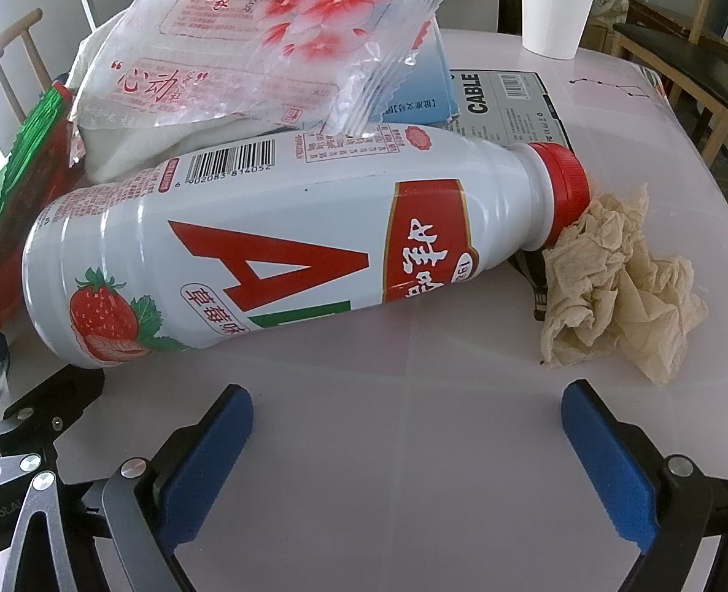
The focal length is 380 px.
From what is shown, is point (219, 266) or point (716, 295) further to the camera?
point (716, 295)

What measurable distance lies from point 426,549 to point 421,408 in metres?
0.044

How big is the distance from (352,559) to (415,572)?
0.018 meters

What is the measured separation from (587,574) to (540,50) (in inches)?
14.22

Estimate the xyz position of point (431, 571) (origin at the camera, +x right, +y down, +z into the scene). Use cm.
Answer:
(1.6, 7.6, 8.2)

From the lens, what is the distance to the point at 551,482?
9.1 centimetres

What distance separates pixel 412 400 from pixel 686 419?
10.0 centimetres

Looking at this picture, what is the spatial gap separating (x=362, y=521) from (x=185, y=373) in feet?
0.276

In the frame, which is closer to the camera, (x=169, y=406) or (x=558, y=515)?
(x=558, y=515)

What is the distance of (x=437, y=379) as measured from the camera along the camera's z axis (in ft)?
0.376

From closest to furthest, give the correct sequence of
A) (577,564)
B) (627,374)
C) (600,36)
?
1. (577,564)
2. (627,374)
3. (600,36)

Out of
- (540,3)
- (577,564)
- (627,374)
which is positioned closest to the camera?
(577,564)

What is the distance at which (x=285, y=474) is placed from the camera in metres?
0.107

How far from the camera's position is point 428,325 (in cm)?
12.6

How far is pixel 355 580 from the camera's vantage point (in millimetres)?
83

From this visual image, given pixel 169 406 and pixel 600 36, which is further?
pixel 600 36

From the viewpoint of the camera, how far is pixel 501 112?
155mm

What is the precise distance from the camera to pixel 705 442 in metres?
0.084

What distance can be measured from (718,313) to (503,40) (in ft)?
0.992

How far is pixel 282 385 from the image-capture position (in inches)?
4.72

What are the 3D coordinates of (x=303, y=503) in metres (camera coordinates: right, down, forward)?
(-0.020, 0.063, 0.102)

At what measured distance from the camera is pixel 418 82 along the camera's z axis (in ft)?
0.375

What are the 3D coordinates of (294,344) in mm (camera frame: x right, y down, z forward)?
(-24, 17, 128)
